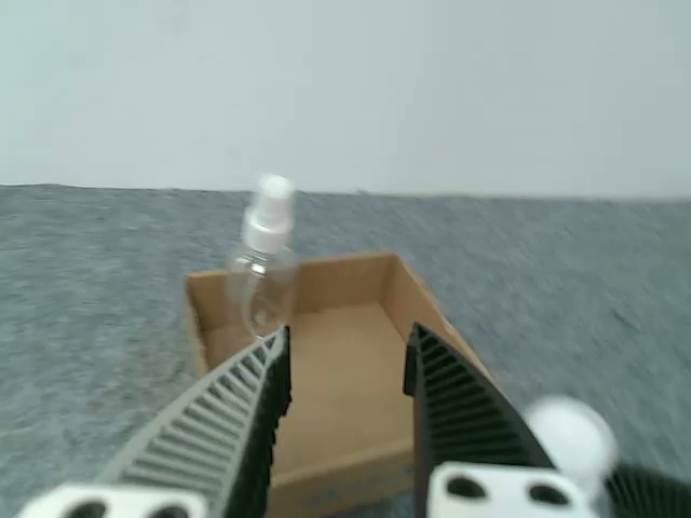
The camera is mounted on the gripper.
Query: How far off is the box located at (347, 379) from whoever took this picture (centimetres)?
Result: 34.5
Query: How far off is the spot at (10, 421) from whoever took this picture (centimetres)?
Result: 28.5
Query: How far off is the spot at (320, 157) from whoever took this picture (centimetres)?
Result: 51.0
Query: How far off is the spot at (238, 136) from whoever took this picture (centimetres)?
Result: 47.9
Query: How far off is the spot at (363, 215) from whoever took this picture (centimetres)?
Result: 52.4
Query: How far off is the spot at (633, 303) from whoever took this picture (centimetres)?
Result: 48.6
